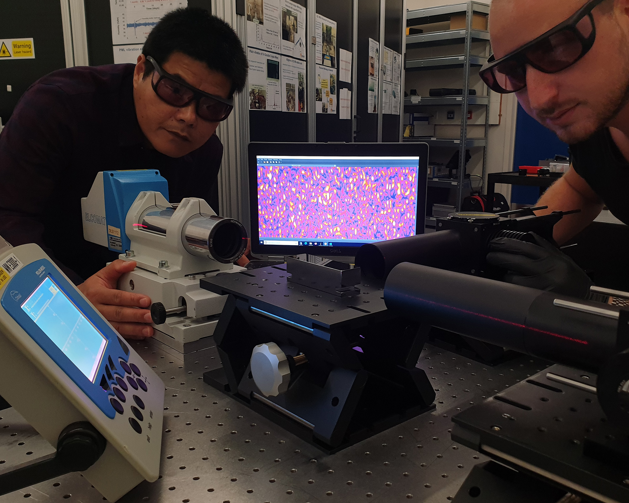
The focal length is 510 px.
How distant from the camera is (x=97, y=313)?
0.76 m

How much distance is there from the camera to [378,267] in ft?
2.39

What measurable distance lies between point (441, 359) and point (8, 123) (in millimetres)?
1306

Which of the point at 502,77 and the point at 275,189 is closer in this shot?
the point at 502,77

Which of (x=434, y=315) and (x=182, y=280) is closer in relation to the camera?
(x=434, y=315)

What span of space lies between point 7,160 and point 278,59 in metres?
1.30

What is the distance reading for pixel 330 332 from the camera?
2.06ft

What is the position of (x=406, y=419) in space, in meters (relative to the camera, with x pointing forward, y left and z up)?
(0.75, -0.14, -0.25)

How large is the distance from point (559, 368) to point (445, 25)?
17.9 ft

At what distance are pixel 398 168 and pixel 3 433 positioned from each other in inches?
46.3

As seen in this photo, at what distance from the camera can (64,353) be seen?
1.83ft

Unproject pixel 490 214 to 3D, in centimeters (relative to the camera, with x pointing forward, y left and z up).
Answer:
(81, -29, 6)

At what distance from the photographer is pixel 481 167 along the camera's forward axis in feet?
18.6

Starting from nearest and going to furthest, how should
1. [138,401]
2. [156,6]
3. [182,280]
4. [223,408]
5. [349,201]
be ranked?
[138,401] < [223,408] < [182,280] < [349,201] < [156,6]

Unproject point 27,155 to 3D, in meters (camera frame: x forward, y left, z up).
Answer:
(1.38, 0.75, 0.25)

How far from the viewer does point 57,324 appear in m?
0.60

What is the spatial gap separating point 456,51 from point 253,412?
552 centimetres

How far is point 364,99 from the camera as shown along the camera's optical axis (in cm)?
326

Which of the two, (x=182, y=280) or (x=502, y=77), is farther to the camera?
(x=182, y=280)

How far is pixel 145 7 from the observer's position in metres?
2.03

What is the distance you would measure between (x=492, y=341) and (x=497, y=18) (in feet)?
2.12

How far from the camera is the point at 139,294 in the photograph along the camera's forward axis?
3.60ft

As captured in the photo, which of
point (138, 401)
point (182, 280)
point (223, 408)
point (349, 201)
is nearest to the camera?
point (138, 401)
